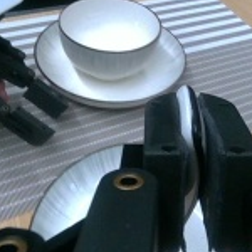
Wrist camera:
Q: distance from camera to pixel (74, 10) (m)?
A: I'd say 0.424 metres.
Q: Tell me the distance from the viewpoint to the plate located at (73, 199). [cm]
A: It's about 30.8 centimetres away.
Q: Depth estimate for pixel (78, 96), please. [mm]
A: Its depth is about 382 millimetres.
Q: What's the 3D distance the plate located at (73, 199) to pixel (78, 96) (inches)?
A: It's about 4.6 inches.
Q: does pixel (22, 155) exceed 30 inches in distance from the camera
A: Nope
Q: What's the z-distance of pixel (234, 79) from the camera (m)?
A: Estimated at 0.466 metres.
